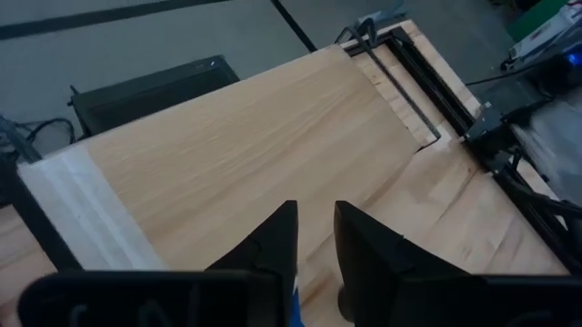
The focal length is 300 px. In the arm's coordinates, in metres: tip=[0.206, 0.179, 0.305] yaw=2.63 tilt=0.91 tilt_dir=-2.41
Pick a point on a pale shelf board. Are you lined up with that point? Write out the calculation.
Pale shelf board: pixel (218, 136)
Going straight down, the gripper lands at: (228, 279)
Gap right in the picture ≈ -0.026 m
Gap up in the picture ≈ 0.136 m
Picture right, in the arm's axes = (cos(yaw), sin(yaw)) = (cos(2.63), sin(2.63)) = (-0.872, 0.490)
Picture up, in the arm's axes = (-sin(yaw), cos(yaw)) = (-0.490, -0.872)
Move = gap right × picture right + gap up × picture up = -0.026 × (-0.872, 0.490) + 0.136 × (-0.490, -0.872) = (-0.044, -0.131) m
New position = tip + move = (0.206, 0.179) + (-0.044, -0.131) = (0.162, 0.048) m
Distance to move = √((-0.044)² + (-0.131)²) = 0.138 m
Lined up (within 0.02 m)? 0.138 ≥ 0.02, so no
